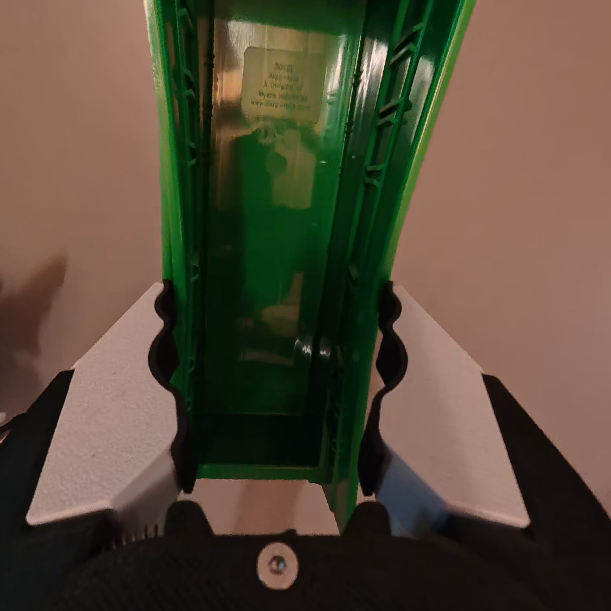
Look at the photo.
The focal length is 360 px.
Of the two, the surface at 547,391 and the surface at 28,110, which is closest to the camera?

surface at 28,110

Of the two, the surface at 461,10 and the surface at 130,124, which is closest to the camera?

surface at 461,10

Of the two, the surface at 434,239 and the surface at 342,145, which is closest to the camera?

surface at 342,145

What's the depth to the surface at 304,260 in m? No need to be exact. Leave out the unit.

0.21

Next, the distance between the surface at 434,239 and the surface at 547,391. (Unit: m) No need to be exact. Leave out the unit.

0.18

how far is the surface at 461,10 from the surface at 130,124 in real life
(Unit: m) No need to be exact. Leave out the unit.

0.20

